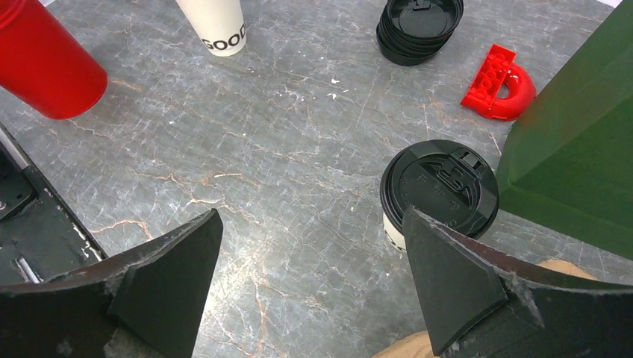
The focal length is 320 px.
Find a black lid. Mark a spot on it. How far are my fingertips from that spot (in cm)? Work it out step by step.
Where the fingertips would meet: at (311, 216), depth ~ 15.0 cm
Black lid: at (438, 177), depth ~ 25.1 cm
Forward = object depth - fingertip depth = 25.1 - 15.0 = 10.1 cm
Right of the fingertips ~ 9.8 cm
Down from the fingertips ~ -1.9 cm
Straight-line distance = sqrt(forward**2 + right**2 + down**2) = sqrt(10.1**2 + 9.8**2 + (-1.9)**2) = 14.2 cm
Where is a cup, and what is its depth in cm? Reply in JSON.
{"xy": [214, 15], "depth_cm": 40.9}
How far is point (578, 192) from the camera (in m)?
0.271
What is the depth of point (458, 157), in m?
0.251
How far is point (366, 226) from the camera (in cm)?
35.7
